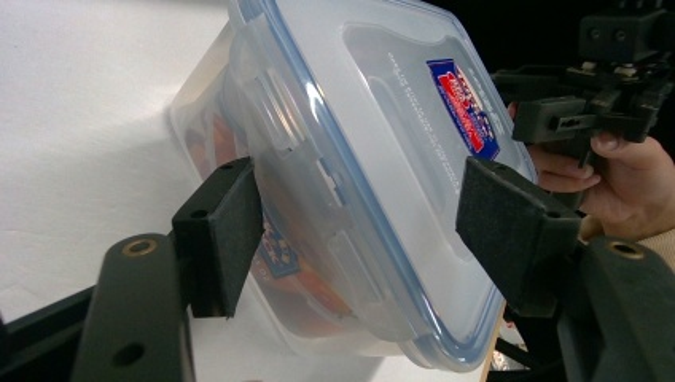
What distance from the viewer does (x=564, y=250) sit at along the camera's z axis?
67mm

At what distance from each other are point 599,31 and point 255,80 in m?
0.271

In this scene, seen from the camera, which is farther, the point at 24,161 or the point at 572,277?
the point at 24,161

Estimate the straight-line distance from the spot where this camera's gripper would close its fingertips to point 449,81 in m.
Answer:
0.083

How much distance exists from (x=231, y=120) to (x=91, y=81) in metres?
0.060

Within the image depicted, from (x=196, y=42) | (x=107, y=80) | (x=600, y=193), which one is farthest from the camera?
(x=600, y=193)

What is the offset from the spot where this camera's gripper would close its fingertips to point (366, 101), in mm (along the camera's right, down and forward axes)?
(4, -21, -10)

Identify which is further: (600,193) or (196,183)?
(600,193)

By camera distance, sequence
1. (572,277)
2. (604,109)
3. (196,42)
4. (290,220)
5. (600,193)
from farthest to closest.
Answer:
(600,193)
(604,109)
(196,42)
(290,220)
(572,277)

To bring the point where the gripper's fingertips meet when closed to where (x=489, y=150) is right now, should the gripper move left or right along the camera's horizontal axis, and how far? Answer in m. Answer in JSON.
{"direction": "right", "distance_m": 0.070}

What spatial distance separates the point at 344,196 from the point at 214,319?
2.76 inches

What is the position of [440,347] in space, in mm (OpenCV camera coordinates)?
(24, 36, 79)

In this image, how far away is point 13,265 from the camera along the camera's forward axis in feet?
0.280

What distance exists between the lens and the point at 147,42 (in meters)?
0.137

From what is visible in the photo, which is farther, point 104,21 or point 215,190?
point 104,21

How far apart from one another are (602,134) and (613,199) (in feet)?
0.224

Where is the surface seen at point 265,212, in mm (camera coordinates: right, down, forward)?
(-21, 6, 99)

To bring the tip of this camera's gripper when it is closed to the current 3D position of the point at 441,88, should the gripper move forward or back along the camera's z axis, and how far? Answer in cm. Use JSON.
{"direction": "forward", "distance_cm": 4.2}

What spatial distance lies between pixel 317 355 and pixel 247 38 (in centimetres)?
11.5

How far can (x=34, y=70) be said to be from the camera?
0.104 meters

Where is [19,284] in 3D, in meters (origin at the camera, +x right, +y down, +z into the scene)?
(-0.079, 0.023, 0.085)

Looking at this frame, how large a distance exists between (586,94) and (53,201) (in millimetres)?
295

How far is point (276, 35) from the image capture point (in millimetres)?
77

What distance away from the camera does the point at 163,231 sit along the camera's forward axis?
0.114 m

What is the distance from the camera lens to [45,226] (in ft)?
0.303

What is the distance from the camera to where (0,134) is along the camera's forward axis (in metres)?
0.093

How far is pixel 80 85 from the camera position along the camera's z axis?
11.2cm
